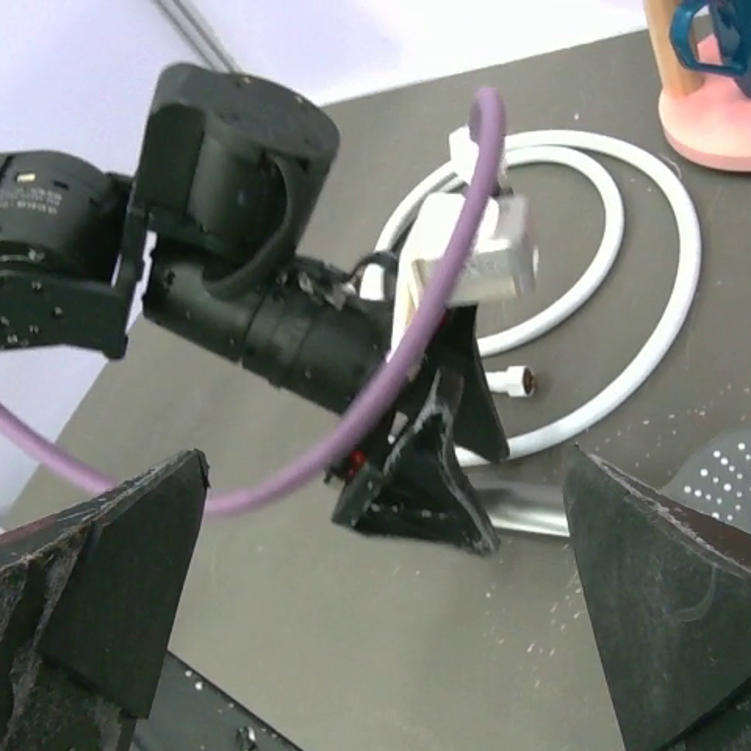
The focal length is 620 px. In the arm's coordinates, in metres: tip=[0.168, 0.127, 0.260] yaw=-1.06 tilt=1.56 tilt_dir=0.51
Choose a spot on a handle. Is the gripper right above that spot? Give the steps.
Handle: at (682, 24)
Where the gripper would land: (625, 681)
Offset right in the picture ≈ 0.149 m
Offset up in the picture ≈ 0.335 m
Picture right, in the arm's axes = (cos(yaw), sin(yaw)) = (cos(-1.06), sin(-1.06)) = (0.489, -0.872)
Picture up, in the arm's axes = (-sin(yaw), cos(yaw)) = (0.872, 0.489)
Move = offset right * picture right + offset up * picture up = 0.149 * (0.489, -0.872) + 0.335 * (0.872, 0.489) = (0.365, 0.034) m
Target = tip + move = (0.168, 0.127) + (0.365, 0.034) = (0.533, 0.161) m
Length of the move = sqrt(0.365^2 + 0.034^2) = 0.367 m
Lined up (within 0.02 m)? 0.367 >= 0.02, so no
